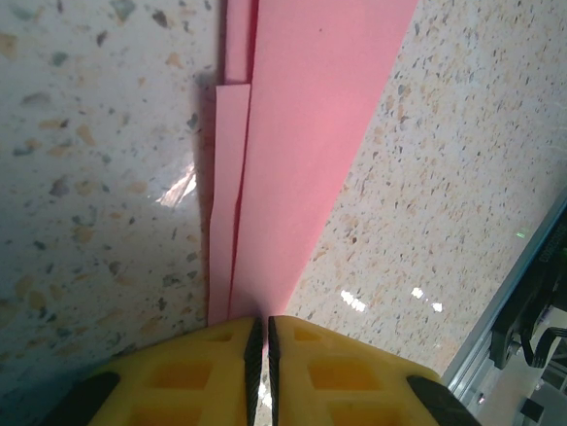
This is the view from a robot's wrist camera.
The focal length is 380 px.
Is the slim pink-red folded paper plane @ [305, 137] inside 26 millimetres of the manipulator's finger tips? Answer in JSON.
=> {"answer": false}
